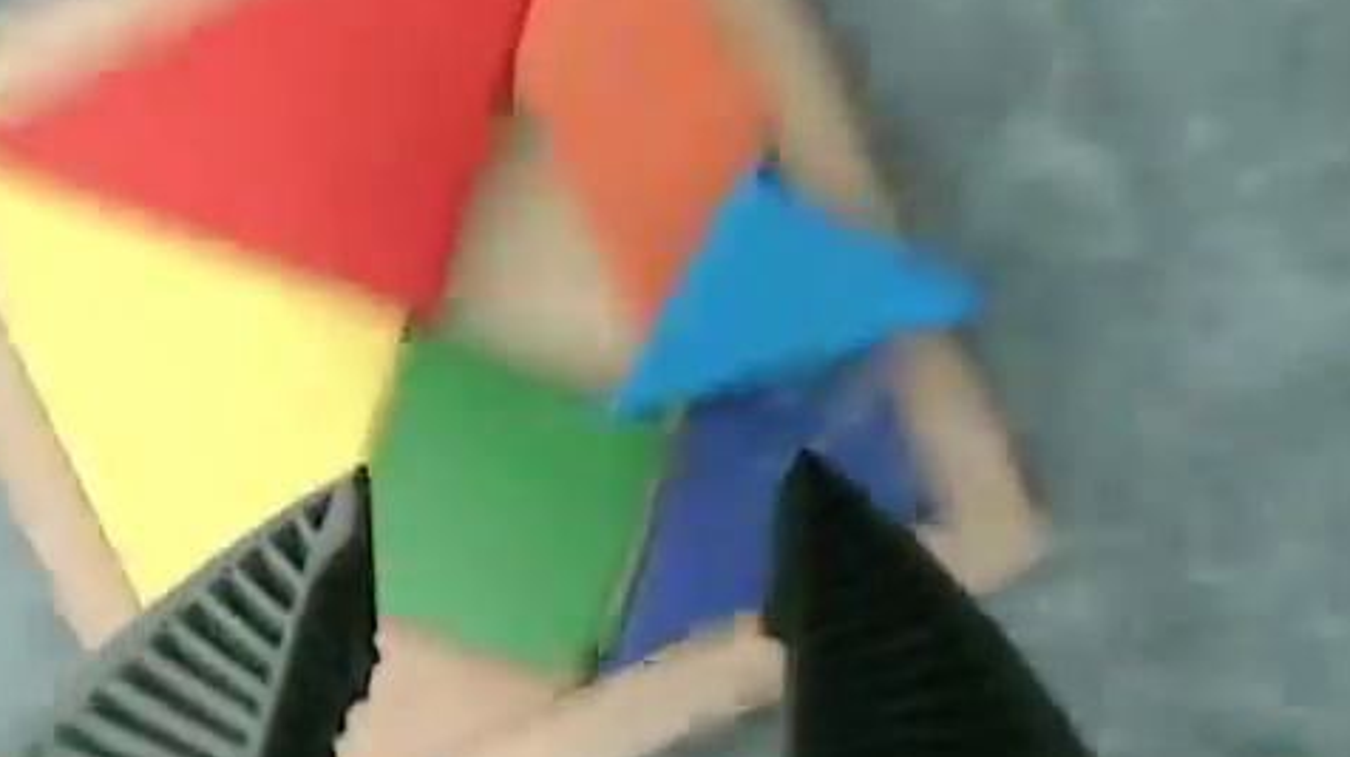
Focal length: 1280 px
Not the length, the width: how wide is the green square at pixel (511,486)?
1.4 inches
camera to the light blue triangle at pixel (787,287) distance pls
5.8 inches
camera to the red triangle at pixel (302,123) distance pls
6.5 inches
